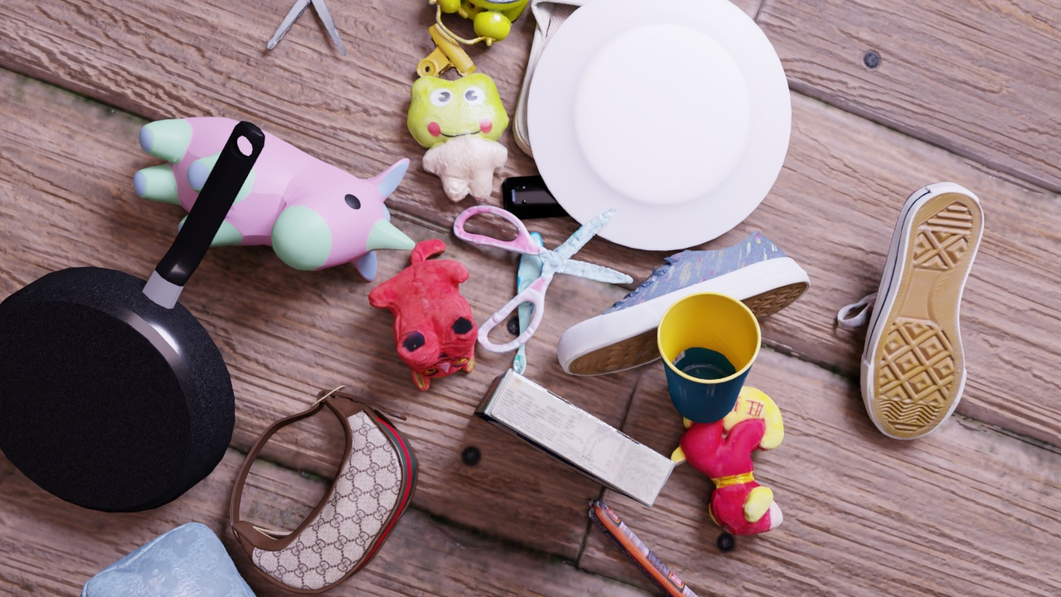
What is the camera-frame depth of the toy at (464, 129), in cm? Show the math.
Opposite edges: (457, 78), (457, 202)
Actual span across the line of sight ≈ 11.2 cm
Apparent span = 202 - 78 = 124 px
Focal length ≈ 760 px
Depth = focal length * actual span / apparent span = 760 * 11.2 / 124 = 68.6 cm
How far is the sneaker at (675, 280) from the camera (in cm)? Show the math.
Opposite edges: (557, 358), (798, 264)
Actual span across the line of sight ≈ 23.3 cm
Apparent span = sqrt((798 - 557)^2 + (358 - 264)^2) = 259 px
Depth = focal length * actual span / apparent span = 760 * 23.3 / 259 = 68.4 cm
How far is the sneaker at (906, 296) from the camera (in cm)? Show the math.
Opposite edges: (929, 184), (898, 439)
Actual span across the line of sight ≈ 23.7 cm
Apparent span = sqrt((929 - 898)^2 + (439 - 184)^2) = 257 px
Depth = focal length * actual span / apparent span = 760 * 23.7 / 257 = 70.1 cm
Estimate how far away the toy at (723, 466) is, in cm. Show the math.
Opposite edges: (744, 386), (744, 535)
Actual span across the line of sight ≈ 13.4 cm
Apparent span = 535 - 386 = 149 px
Depth = focal length * actual span / apparent span = 760 * 13.4 / 149 = 68.3 cm
